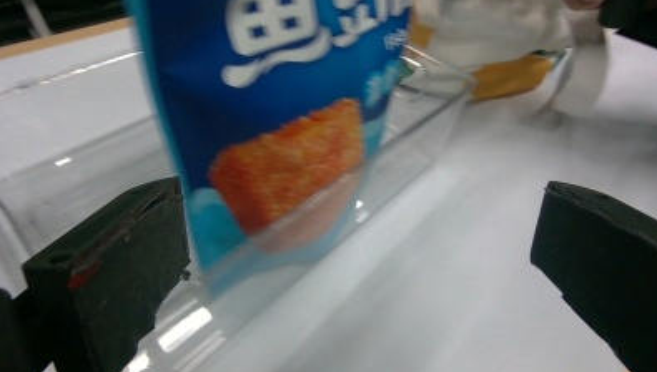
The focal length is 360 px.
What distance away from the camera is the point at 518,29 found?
0.30 metres

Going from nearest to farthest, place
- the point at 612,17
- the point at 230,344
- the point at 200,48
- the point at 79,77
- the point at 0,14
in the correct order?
the point at 200,48 < the point at 230,344 < the point at 612,17 < the point at 79,77 < the point at 0,14

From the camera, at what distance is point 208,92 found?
117 mm

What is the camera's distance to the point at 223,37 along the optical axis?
0.366 ft

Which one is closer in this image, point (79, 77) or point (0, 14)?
point (79, 77)

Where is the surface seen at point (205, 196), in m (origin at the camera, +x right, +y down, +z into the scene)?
(-0.048, 0.004, 0.141)

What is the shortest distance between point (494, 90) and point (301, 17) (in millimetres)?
296

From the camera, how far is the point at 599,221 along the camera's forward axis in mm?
72

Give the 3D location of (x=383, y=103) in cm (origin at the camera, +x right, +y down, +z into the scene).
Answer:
(2.9, -4.3, 18.8)

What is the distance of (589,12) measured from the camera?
0.911ft

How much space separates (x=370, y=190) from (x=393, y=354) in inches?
4.55

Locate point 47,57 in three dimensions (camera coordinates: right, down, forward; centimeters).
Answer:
(-26.7, -12.3, 33.7)

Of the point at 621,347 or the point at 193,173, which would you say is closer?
the point at 621,347

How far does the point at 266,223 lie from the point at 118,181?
0.471ft

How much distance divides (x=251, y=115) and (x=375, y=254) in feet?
0.45

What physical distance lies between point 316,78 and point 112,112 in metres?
0.23

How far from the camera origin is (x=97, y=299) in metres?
0.06

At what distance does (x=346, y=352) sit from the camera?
0.19 meters

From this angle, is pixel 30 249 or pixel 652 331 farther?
pixel 30 249

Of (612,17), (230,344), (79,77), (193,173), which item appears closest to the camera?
(193,173)

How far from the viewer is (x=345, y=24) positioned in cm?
14.2

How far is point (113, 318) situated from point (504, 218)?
0.872 ft

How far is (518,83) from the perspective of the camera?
14.42 inches
